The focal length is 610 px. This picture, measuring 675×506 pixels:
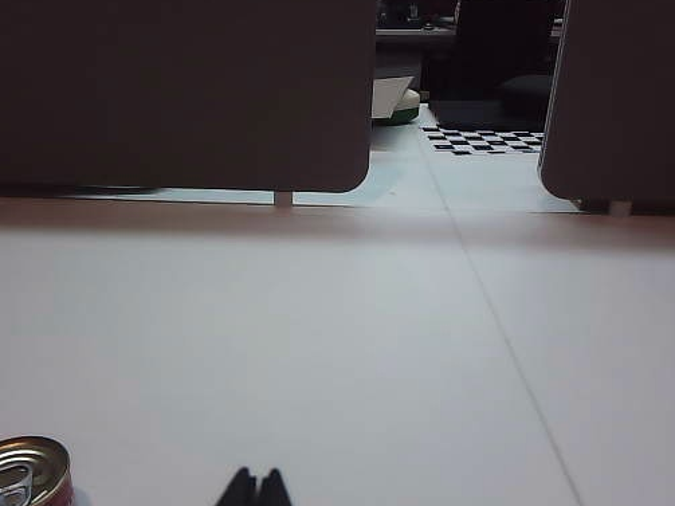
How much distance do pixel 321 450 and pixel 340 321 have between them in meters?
0.15

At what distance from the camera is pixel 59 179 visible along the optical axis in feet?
2.38

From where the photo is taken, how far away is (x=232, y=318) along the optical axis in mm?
494

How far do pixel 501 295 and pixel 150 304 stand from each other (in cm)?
30.4

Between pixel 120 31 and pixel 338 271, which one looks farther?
pixel 120 31

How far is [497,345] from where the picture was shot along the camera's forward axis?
47.1cm

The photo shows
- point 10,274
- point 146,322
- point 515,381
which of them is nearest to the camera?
point 515,381

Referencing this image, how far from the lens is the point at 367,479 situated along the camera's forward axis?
1.106 ft

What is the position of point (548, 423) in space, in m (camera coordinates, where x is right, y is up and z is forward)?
(0.132, -0.107, 0.388)

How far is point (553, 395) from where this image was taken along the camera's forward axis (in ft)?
1.36

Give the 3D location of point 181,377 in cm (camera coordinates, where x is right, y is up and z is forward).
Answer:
(-10.7, -8.6, 41.8)

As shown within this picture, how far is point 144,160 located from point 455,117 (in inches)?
28.84

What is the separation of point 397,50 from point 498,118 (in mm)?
2266

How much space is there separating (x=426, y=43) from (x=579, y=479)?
323.2 cm

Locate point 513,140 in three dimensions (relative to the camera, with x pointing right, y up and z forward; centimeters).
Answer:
(31.1, 19.9, 109.5)

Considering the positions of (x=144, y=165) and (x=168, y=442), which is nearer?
(x=168, y=442)

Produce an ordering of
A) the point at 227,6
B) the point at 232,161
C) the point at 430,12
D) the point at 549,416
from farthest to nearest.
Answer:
the point at 430,12
the point at 232,161
the point at 227,6
the point at 549,416

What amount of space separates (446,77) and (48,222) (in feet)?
9.19

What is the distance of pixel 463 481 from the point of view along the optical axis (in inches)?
13.38

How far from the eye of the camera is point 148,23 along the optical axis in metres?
0.64

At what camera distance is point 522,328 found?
49.6 cm

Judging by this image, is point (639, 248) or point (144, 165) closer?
point (639, 248)

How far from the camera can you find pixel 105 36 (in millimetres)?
648
